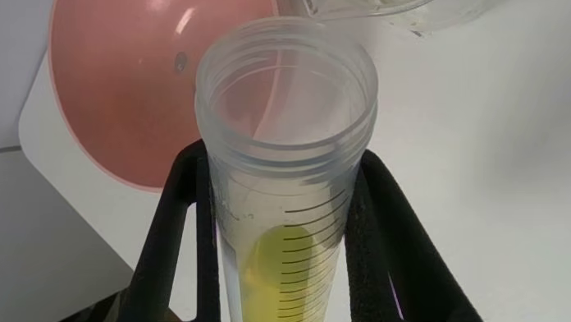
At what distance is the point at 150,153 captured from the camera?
0.313m

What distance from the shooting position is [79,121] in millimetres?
304

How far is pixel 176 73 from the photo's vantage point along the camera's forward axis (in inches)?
13.53

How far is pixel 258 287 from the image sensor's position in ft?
0.431

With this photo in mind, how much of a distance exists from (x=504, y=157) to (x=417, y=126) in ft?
0.154

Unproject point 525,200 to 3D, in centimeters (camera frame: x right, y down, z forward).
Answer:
(12.3, 2.1, 28.6)

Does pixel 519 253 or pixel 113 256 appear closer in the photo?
pixel 519 253

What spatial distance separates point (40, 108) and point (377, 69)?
273 mm

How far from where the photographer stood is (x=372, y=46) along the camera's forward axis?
31.0cm

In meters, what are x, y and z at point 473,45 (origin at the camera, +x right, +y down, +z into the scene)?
(0.097, -0.060, 0.289)

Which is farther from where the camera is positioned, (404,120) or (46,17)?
(46,17)

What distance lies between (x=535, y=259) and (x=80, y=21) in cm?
28.7

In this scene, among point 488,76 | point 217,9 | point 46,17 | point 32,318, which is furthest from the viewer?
point 32,318

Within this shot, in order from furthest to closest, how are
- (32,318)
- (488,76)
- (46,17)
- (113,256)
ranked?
(113,256) → (32,318) → (46,17) → (488,76)

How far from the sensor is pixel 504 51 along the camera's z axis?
0.928ft

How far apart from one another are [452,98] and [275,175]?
0.216 m

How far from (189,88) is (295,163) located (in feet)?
0.835

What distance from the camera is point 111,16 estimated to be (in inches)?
12.69

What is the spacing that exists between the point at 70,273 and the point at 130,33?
1.603 ft

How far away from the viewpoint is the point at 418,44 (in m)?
0.300

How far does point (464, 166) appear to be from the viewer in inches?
11.67

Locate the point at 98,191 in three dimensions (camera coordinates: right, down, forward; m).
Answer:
(-0.151, 0.024, 0.411)

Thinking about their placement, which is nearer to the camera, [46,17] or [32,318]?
[46,17]
